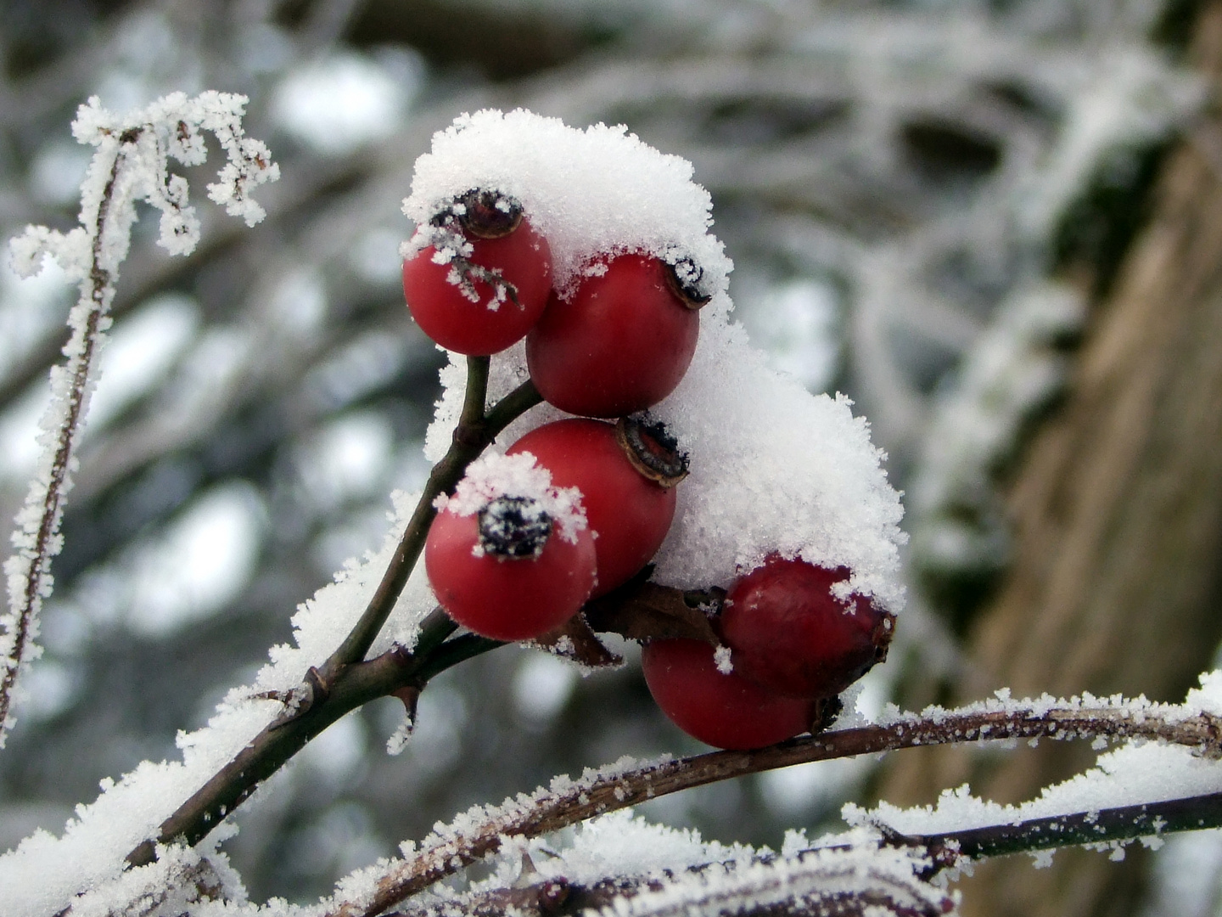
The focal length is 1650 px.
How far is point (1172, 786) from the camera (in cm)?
13.2
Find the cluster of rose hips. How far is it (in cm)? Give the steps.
Pixel: (613, 480)
Edges: (438, 216), (780, 739)
Size in pixels = √((780 - 438)² + (739 - 216)²) = 625 px
Real size ≈ 4.8 cm
Distance from the camera = focal length · real size / size in pixels = 1650 · 4.8 / 625 = 12.7 cm
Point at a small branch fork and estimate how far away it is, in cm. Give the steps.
Pixel: (351, 655)
Edges: (142, 863), (535, 390)
Size in pixels = √((535 - 142)² + (863 - 390)²) = 615 px
Real size ≈ 4.9 cm
Distance from the camera = focal length · real size / size in pixels = 1650 · 4.9 / 615 = 13.1 cm
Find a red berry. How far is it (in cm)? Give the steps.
Pixel: (613, 486)
Edges: (574, 419), (653, 555)
Size in pixels = √((653 - 574)² + (555 - 419)²) = 157 px
Real size ≈ 1.2 cm
Distance from the camera = focal length · real size / size in pixels = 1650 · 1.2 / 157 = 12.6 cm
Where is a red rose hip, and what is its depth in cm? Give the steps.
Pixel: (510, 554)
Edges: (463, 481), (554, 625)
Size in pixels = √((554 - 463)² + (625 - 481)²) = 170 px
Real size ≈ 1.2 cm
Distance from the camera = focal length · real size / size in pixels = 1650 · 1.2 / 170 = 11.6 cm
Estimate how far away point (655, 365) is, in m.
0.131
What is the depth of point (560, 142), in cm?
14.0
